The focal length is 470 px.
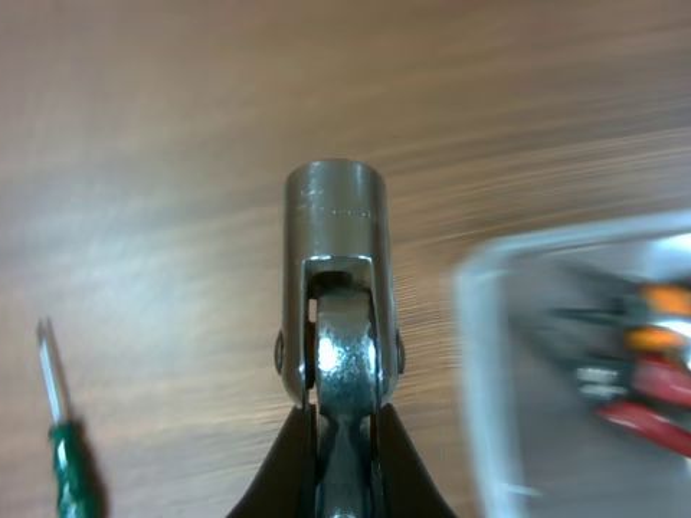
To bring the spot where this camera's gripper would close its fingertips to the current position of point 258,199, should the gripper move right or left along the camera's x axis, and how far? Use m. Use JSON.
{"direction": "left", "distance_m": 0.055}

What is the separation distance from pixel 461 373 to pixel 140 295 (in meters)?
0.212

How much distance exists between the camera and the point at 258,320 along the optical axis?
29.9 cm

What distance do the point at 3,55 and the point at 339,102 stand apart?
22.0cm

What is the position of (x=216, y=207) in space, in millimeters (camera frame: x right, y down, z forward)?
(-83, -33, 301)

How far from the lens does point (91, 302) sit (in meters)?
0.300

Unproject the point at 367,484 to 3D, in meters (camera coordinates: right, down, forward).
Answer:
(0.004, 0.038, 0.077)

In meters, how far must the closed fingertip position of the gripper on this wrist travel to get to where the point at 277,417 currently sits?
0.218

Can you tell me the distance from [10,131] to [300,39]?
19.7cm

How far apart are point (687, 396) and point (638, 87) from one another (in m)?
0.196

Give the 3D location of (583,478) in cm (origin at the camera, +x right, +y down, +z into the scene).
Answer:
(15.4, 14.2, 29.7)

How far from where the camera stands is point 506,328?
11.75 inches

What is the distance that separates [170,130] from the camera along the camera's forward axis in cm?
30.2

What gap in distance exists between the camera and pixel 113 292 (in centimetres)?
30.0

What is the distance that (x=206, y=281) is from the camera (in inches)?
11.81

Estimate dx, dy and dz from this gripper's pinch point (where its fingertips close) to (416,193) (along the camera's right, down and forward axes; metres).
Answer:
(0.046, -0.076, 0.206)

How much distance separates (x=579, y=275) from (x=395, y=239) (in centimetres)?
12.1

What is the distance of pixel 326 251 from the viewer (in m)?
0.076

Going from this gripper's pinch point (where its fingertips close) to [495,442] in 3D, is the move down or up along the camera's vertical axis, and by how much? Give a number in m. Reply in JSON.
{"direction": "down", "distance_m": 0.084}

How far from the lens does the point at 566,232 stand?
30.0 centimetres

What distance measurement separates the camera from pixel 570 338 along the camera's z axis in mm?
298

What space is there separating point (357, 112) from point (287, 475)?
26.9cm
